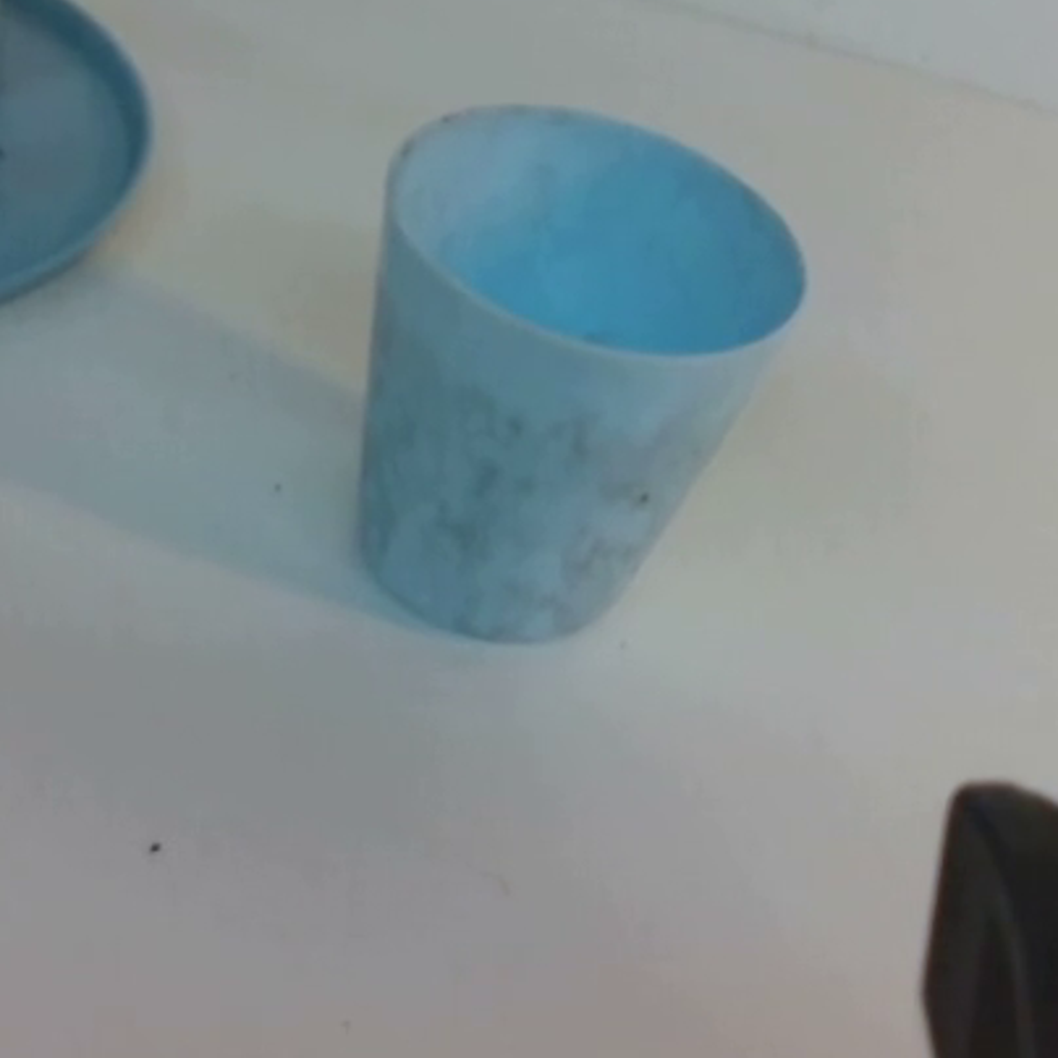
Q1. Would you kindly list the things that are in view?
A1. A light blue cup, part of a round blue dish, and part of a dark object at the right edge are in view on a pale surface.

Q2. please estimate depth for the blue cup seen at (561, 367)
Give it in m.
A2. 0.271 m

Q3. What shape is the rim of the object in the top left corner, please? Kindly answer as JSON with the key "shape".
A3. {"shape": "round"}

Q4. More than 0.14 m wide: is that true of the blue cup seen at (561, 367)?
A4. no

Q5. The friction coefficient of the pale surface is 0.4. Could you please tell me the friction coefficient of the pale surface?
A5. The friction coefficient of the pale surface is 0.4.

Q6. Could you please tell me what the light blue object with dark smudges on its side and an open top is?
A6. A cup

